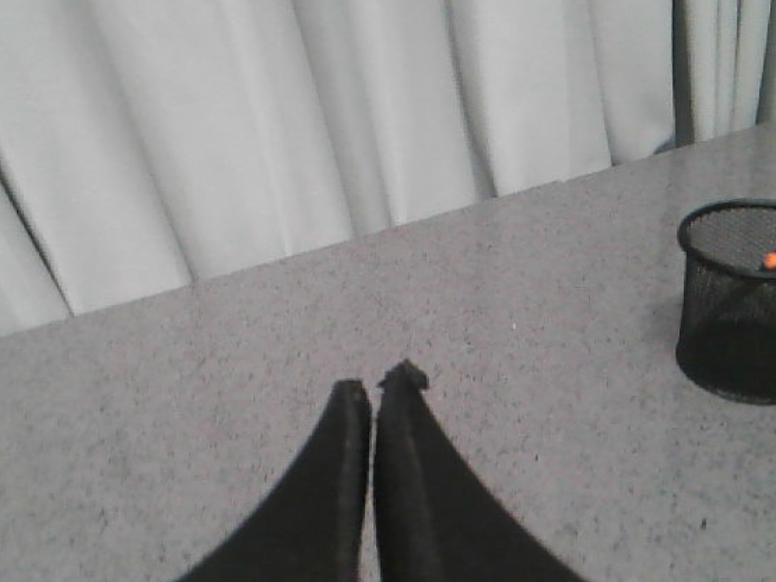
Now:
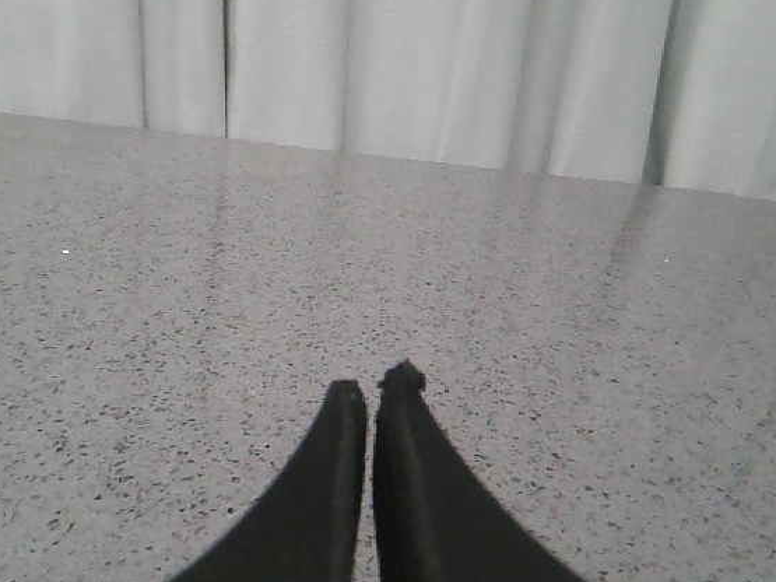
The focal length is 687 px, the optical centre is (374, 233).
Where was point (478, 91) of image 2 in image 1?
[301, 183]
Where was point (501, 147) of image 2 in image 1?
[341, 218]
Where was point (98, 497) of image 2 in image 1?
out of view
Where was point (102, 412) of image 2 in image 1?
out of view
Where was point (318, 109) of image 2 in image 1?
[152, 256]
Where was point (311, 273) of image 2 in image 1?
[200, 516]
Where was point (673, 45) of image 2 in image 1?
[463, 67]
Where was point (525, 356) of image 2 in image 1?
hidden
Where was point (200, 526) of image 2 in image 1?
out of view
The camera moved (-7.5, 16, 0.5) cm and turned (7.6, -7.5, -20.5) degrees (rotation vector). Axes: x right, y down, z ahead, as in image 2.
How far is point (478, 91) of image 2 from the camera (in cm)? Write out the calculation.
Match in image 1: (301, 183)
Lens distortion: small
With the camera's turn undone = (301, 183) rotated by (-7.6, 7.5, 20.5) degrees = (395, 266)
Disparity in y = 266 - 91 = 175 px
Pixels from centre = 266 - 233 = 33 px
Depth = (focal length * move down - pixels from centre * move ahead) / disparity = (687 * 16 - 33 * 0.5) / 175 = (10992 - 16.5) / 175 = 10975.5 / 175 = 62.7 cm
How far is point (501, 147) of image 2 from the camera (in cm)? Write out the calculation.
Match in image 1: (341, 218)
Lens distortion: small
With the camera's turn undone = (341, 218) rotated by (-7.6, 7.5, 20.5) degrees = (420, 313)
Disparity in y = 313 - 147 = 166 px
Pixels from centre = 313 - 233 = 80 px
Depth = (focal length * move down - pixels from centre * move ahead) / disparity = (687 * 16 - 80 * 0.5) / 166 = (10992 - 40) / 166 = 10952 / 166 = 66.0 cm
